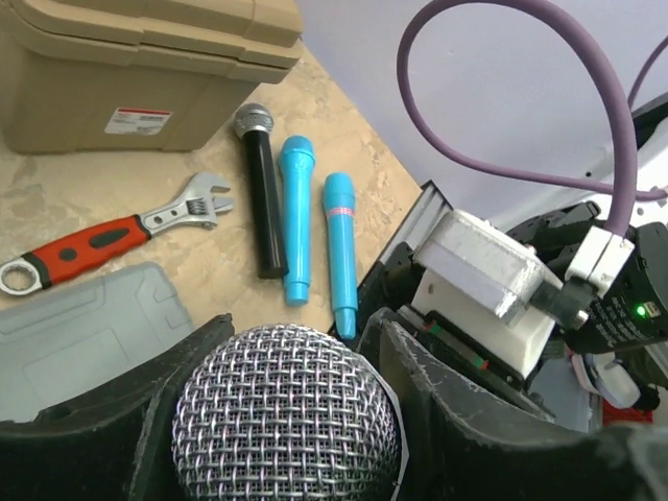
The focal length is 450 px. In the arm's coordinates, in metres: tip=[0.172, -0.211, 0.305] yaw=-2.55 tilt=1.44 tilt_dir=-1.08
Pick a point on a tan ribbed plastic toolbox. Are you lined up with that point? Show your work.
Tan ribbed plastic toolbox: pixel (117, 73)
Going straight down, the gripper lands at: (87, 447)
Error right in the picture ≈ -0.077 m, after correcting for the viewing angle (in raw pixels, the point is right of the landing spot)
Error up in the picture ≈ 0.246 m
Picture right, in the arm's axes = (cos(yaw), sin(yaw)) = (cos(-2.55), sin(-2.55)) = (-0.830, -0.558)
Picture up, in the arm's axes = (-sin(yaw), cos(yaw)) = (0.558, -0.830)
Move = error right × picture right + error up × picture up = -0.077 × (-0.830, -0.558) + 0.246 × (0.558, -0.830) = (0.201, -0.161) m
New position = tip + move = (0.172, -0.211) + (0.201, -0.161) = (0.373, -0.372) m
Distance to move = √(0.201² + (-0.161)²) = 0.258 m
Lined up (within 0.02 m)? 0.258 ≥ 0.02, so no
